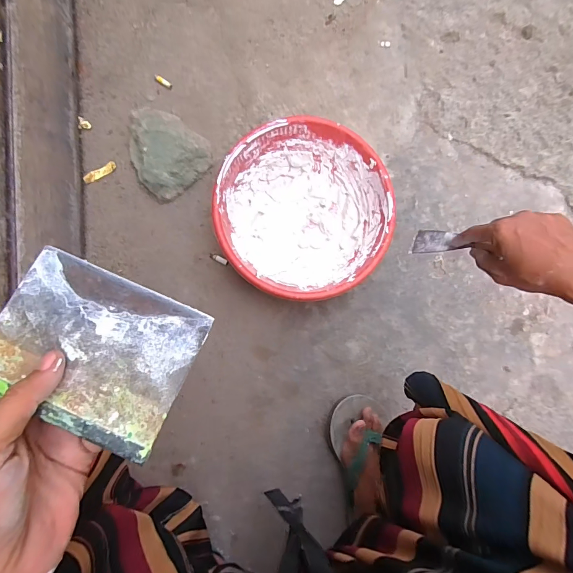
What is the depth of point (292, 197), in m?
0.50
